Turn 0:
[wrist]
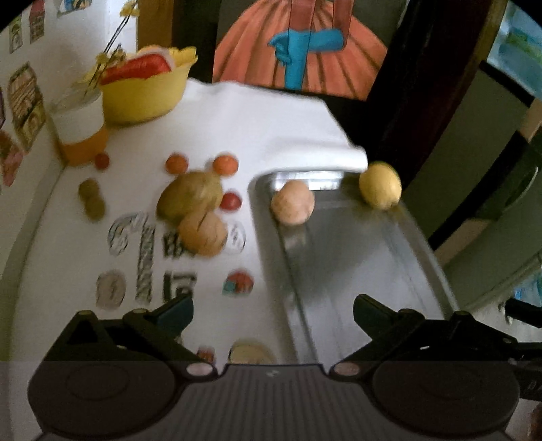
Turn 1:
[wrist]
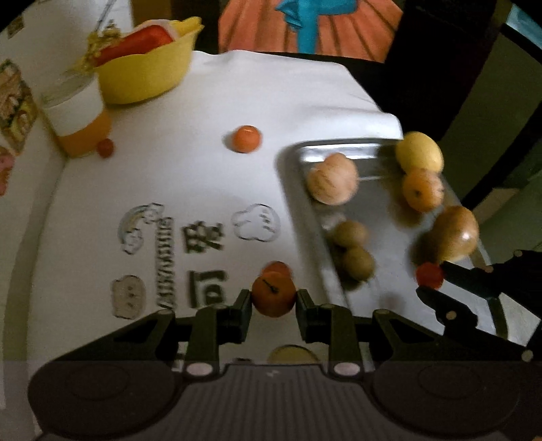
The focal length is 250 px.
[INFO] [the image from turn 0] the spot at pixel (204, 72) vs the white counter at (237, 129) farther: the spot at pixel (204, 72)
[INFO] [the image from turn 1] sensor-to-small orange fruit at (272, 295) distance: 14.2cm
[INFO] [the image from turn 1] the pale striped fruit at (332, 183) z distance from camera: 21.1cm
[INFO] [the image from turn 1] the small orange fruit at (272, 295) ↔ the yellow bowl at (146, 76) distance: 32.8cm
